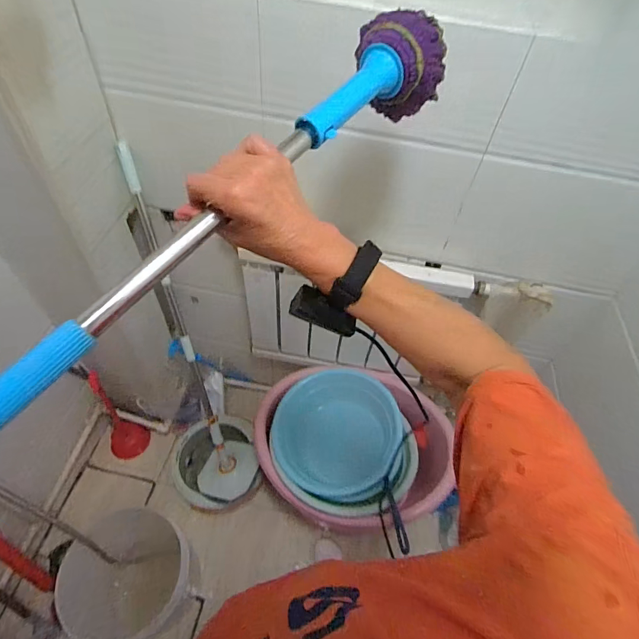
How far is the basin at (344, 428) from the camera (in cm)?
121.9
